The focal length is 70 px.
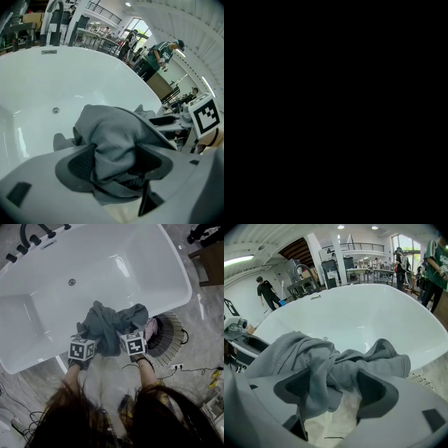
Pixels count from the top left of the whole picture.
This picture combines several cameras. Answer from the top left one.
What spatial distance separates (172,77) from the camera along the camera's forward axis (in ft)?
10.078

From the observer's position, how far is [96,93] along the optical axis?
2.595 feet

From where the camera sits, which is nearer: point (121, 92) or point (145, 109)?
point (145, 109)

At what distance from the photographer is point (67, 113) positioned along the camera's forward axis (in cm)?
53.6

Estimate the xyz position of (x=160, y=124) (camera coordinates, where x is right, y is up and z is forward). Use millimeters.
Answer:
(154, -40, 177)

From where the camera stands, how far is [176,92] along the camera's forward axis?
2.013 m

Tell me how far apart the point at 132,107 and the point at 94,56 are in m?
0.600

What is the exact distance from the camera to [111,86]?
750 millimetres

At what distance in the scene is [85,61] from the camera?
1.525 ft

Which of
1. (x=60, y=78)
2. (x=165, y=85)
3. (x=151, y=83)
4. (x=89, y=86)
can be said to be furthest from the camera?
(x=151, y=83)

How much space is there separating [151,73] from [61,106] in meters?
1.786

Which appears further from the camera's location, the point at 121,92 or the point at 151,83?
the point at 151,83

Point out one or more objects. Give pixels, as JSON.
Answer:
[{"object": "green shirt", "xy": [166, 50]}]

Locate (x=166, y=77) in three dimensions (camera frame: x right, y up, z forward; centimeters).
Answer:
(364.2, 235.8, 329.0)

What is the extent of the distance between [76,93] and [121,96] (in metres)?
0.473

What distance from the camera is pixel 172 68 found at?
2.865m

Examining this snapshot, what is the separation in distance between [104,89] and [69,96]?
413 millimetres

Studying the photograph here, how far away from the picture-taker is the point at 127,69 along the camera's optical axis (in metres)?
0.628
